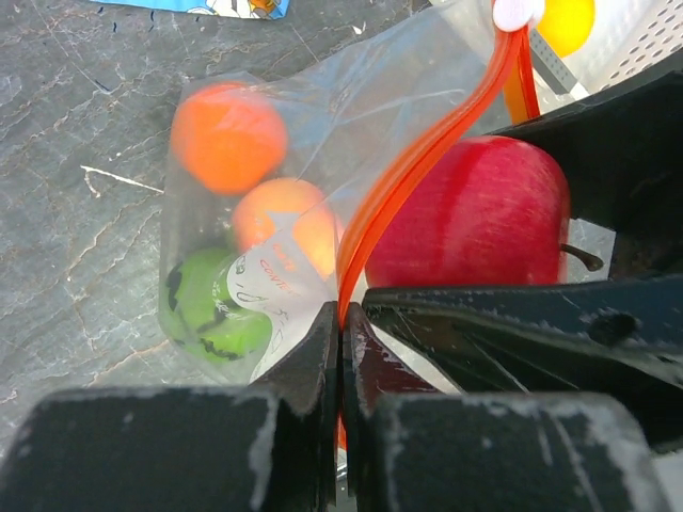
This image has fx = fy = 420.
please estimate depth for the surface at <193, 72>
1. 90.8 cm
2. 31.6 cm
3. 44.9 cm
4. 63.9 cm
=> 2
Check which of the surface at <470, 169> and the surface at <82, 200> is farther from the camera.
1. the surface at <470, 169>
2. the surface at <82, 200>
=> 2
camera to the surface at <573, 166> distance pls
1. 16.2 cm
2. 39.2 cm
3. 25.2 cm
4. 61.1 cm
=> 1
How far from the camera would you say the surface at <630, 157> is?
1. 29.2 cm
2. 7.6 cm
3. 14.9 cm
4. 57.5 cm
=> 3
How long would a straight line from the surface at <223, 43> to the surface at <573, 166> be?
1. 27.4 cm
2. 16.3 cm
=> 1
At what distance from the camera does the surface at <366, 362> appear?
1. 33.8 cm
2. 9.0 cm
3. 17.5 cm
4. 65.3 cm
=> 2
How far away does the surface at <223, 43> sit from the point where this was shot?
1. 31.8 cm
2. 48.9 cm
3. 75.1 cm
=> 1
